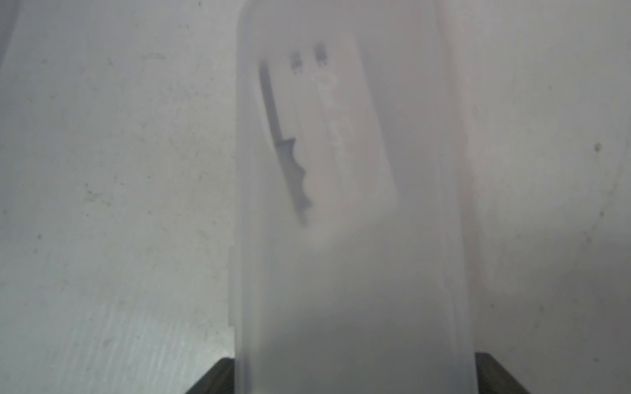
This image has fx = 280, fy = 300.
[request] Is the surface at [94, 272] less than 9.1 centimetres from the camera?
[1] Yes
[2] No
[reply] [2]
[request] Is the surface at [234, 161] less than 7 centimetres from the camera?
[1] Yes
[2] No
[reply] [2]
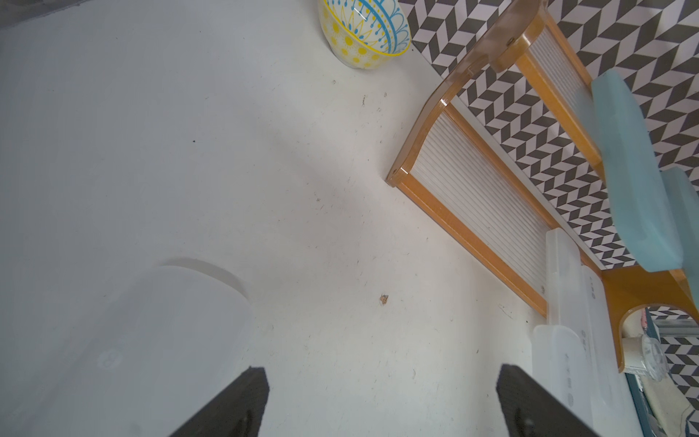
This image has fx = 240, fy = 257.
[request] Is the surface at [363, 146] less than 60 centimetres from the camera?
[1] No
[2] Yes
[reply] [2]
[request] Is the surface at [284, 322] less than 8.9 centimetres from the camera?
[1] No
[2] Yes
[reply] [1]
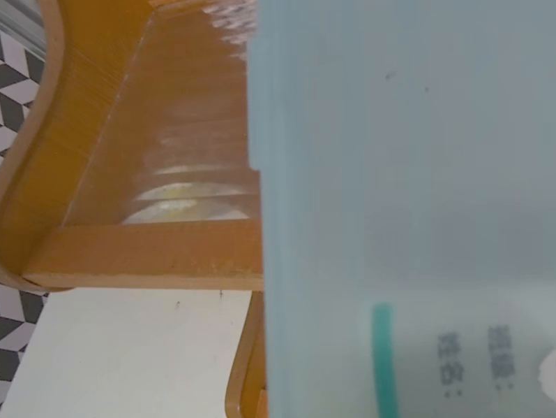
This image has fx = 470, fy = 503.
[request] Is the surface at [148, 225] less than 43 centimetres from the camera?
[1] No
[2] Yes
[reply] [2]
[request] Is the surface at [93, 399] less than 100 centimetres from the camera?
[1] No
[2] Yes
[reply] [2]
